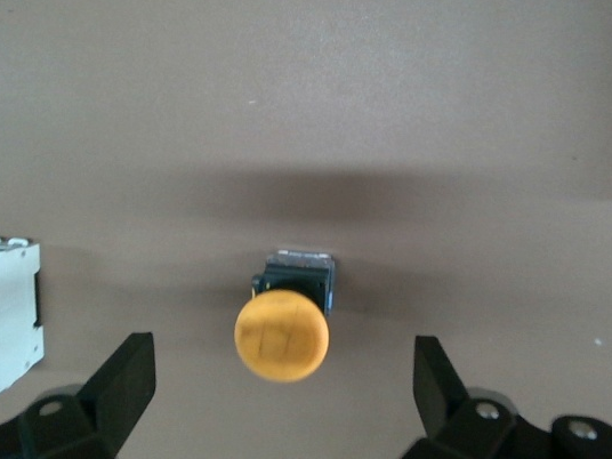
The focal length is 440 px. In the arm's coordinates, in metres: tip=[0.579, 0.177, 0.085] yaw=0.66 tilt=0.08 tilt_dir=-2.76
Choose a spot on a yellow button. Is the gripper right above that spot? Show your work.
Yellow button: at (281, 330)
Spot straight below the gripper: (293, 331)
Offset right in the picture ~ -0.005 m
Offset up in the picture ~ 0.000 m
Picture right, in the arm's axes = (cos(yaw), sin(yaw)) = (cos(0.66), sin(0.66)) = (0.790, 0.613)
Picture up, in the arm's axes = (-sin(yaw), cos(yaw)) = (-0.613, 0.790)
Move = offset right * picture right + offset up * picture up = -0.005 * (0.790, 0.613) + 0.000 * (-0.613, 0.790) = (-0.004, -0.003) m
New position = tip + move = (0.579, 0.177) + (-0.004, -0.003) = (0.575, 0.174) m
Distance to move = sqrt((-0.004)**2 + (-0.003)**2) = 0.005 m
Lined up (within 0.02 m)? 0.005 < 0.02, so yes
